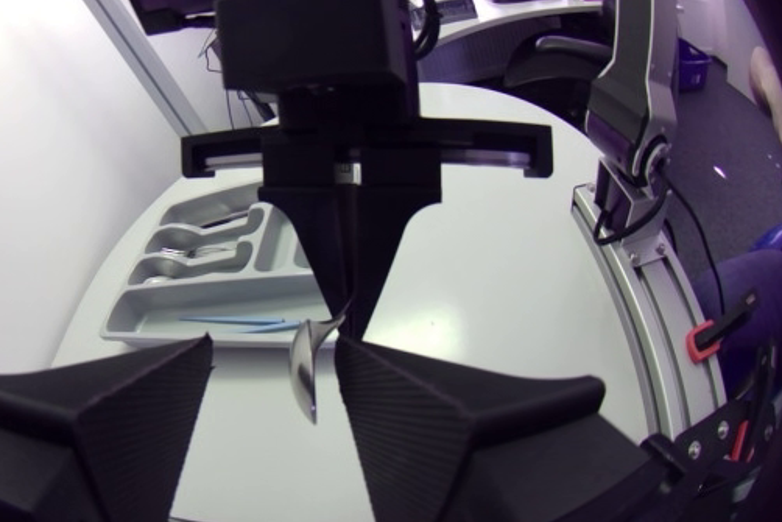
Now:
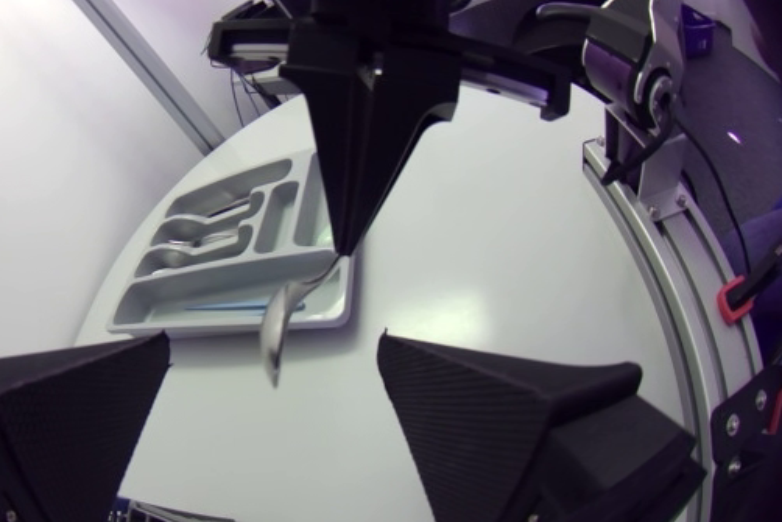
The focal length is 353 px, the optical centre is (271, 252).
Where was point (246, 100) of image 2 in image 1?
[239, 106]
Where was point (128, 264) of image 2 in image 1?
[120, 269]
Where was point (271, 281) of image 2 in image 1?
[269, 298]
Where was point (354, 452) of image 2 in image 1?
[349, 465]
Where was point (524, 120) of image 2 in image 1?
hidden
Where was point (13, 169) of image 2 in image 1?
[7, 163]
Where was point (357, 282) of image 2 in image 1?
hidden
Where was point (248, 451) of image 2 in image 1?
[246, 461]
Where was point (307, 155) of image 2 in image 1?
hidden
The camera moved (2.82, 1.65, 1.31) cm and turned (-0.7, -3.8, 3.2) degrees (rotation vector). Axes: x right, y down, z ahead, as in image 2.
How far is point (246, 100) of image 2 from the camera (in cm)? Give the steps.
Same point in image 1: (239, 106)
Lens distortion: too large to triangulate
Estimated depth ≈ 142.0 cm
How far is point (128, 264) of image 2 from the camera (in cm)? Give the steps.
Same point in image 1: (120, 269)
Lens distortion: too large to triangulate
Estimated depth ≈ 72.1 cm
